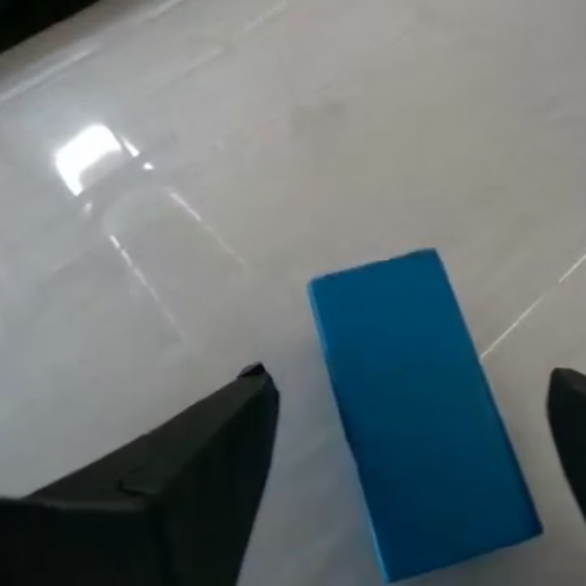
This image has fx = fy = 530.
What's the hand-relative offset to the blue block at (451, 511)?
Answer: 0.4 cm to the right, then 1.0 cm down, then 2.5 cm back
